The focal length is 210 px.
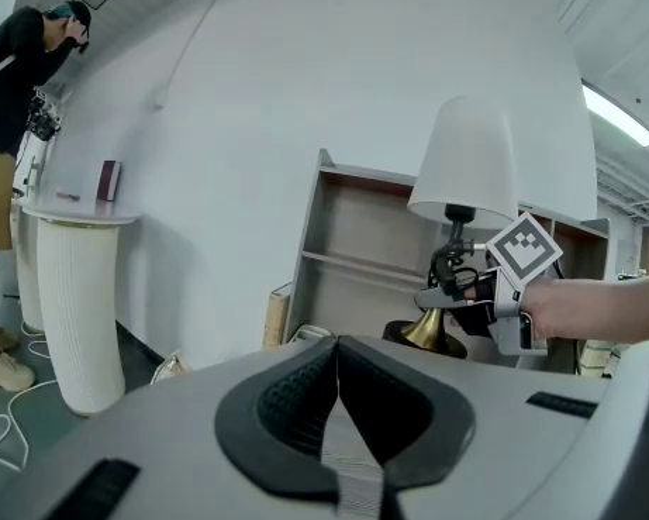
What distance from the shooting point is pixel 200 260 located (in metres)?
0.767

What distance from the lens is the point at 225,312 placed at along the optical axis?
2.485ft

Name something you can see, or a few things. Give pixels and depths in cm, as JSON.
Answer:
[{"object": "lamp", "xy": [476, 162], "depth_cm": 22.1}]

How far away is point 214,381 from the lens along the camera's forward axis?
69 millimetres

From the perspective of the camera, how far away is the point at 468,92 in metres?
0.500

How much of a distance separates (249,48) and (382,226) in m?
0.986

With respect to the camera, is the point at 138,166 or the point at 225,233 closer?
the point at 225,233

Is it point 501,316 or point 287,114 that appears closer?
point 501,316

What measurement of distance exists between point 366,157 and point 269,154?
0.335 meters

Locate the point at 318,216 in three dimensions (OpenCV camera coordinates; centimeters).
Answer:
(-1.6, -12.2, 58.3)

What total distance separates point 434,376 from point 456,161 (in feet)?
0.900

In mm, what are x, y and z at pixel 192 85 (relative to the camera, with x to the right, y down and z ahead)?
(-659, -832, 737)

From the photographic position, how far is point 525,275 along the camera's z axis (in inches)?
7.05

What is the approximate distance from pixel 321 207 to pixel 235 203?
33.9 centimetres

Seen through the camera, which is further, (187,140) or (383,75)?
(187,140)

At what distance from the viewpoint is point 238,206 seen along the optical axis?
0.711m

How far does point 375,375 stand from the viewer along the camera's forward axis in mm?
80

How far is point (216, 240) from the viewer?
74.3cm
